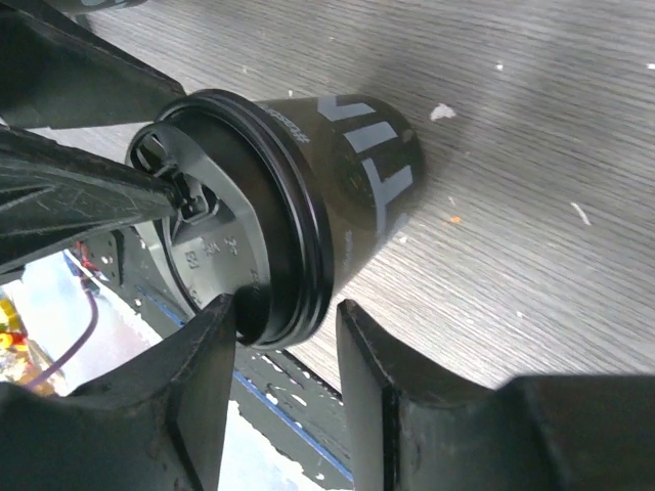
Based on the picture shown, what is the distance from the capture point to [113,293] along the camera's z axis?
470mm

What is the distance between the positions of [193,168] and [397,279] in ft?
0.442

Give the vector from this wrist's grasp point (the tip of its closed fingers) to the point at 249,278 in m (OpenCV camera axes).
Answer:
(-0.009, -0.010, -0.019)

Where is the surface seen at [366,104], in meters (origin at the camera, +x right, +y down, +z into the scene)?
(0.015, -0.056, 0.179)

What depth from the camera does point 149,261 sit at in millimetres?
397

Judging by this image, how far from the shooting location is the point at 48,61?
0.149 meters

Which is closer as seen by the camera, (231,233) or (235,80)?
(231,233)

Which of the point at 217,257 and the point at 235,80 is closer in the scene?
the point at 217,257

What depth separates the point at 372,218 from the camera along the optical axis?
0.498 feet

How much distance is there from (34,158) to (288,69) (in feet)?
0.457

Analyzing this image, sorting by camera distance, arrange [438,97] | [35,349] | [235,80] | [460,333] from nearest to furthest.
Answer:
[438,97], [460,333], [235,80], [35,349]

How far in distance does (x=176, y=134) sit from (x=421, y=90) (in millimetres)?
108

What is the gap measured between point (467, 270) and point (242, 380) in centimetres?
23.0

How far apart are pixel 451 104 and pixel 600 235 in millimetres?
74

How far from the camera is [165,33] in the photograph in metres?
0.272

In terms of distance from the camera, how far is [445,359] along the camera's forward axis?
9.08 inches

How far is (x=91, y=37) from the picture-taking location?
0.493 ft

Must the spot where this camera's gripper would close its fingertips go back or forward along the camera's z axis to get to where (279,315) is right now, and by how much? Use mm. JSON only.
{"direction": "back", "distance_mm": 20}

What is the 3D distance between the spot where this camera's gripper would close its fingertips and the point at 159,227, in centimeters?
5.3

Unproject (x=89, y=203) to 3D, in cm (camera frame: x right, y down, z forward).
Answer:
(-7.6, -1.4, 13.6)

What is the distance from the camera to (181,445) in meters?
0.069

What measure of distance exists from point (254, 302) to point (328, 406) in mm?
202

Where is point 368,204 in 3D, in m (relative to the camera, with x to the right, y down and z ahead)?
(0.014, -0.014, 0.149)

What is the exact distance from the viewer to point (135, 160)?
142mm

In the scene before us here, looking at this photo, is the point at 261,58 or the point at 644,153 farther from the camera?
the point at 261,58

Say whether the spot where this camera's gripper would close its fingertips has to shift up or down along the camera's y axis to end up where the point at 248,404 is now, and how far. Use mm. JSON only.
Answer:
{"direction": "down", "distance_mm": 116}

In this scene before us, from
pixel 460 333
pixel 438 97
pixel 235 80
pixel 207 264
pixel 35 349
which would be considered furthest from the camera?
pixel 35 349
